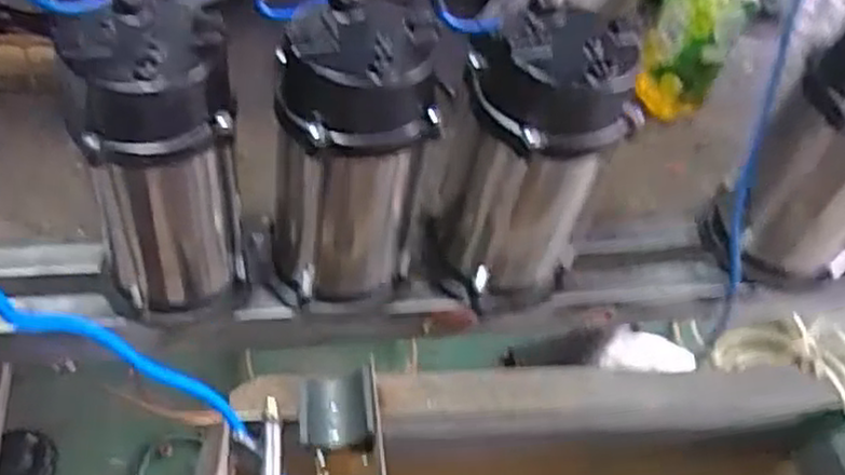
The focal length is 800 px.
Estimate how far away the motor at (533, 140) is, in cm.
69.1
